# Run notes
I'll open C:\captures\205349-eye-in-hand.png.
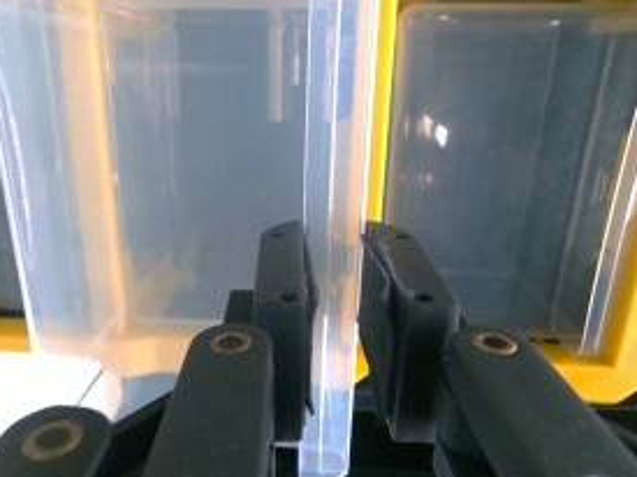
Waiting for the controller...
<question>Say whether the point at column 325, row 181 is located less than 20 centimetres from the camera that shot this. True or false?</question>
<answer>true</answer>
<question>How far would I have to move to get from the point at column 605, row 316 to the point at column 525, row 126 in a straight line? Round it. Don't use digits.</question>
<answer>seven centimetres</answer>
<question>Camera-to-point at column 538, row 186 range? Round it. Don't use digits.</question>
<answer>eighteen centimetres</answer>
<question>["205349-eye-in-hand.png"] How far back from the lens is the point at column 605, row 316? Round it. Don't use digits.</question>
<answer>seventeen centimetres</answer>
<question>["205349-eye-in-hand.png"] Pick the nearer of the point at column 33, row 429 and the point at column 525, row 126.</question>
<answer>the point at column 33, row 429</answer>
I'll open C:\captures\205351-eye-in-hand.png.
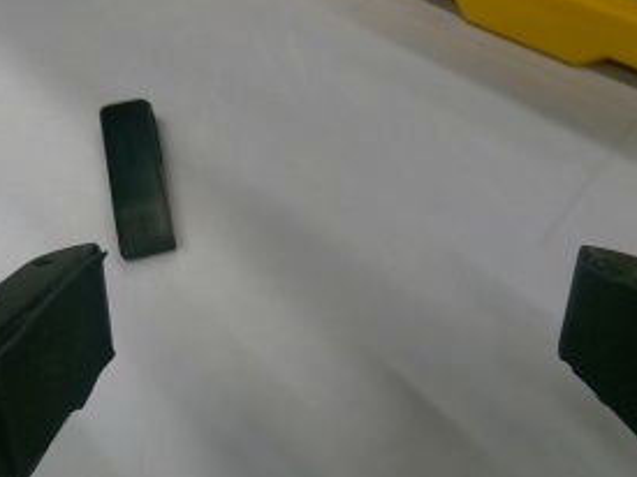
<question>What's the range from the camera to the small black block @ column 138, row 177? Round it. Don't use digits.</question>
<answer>fifteen centimetres</answer>
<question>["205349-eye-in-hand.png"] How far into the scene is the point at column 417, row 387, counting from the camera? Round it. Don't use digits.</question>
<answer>eight centimetres</answer>
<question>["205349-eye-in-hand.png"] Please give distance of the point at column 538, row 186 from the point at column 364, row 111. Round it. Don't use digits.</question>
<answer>ten centimetres</answer>
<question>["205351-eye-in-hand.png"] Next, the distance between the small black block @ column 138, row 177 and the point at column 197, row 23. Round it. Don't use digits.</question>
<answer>ten centimetres</answer>
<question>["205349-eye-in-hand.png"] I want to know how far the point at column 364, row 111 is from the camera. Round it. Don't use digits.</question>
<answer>ten centimetres</answer>
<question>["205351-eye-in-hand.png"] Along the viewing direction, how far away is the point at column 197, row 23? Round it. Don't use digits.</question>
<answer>twenty-two centimetres</answer>
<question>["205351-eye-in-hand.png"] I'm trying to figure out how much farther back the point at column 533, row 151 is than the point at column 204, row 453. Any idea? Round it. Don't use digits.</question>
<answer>six centimetres</answer>
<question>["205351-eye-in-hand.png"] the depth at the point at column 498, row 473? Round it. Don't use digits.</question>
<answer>eleven centimetres</answer>
